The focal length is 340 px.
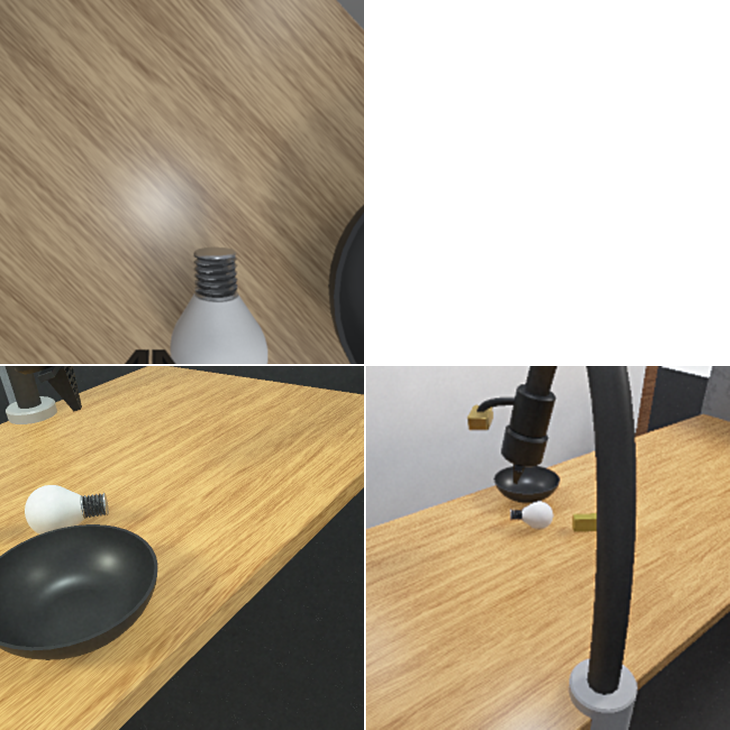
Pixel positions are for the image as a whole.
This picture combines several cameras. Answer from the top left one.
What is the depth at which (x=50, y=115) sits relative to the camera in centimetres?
22.1

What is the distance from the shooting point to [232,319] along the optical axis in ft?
0.621

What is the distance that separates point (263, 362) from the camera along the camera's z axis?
19.0 centimetres

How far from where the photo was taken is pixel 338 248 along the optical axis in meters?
0.202

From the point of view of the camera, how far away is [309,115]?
24.0 cm

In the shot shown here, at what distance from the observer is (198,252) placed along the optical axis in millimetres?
203

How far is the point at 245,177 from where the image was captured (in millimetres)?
236

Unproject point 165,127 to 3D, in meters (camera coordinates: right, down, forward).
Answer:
(-0.012, -0.036, 0.230)

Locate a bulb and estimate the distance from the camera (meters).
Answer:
[218, 334], 0.184 meters

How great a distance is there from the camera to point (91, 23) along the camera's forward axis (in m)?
0.223
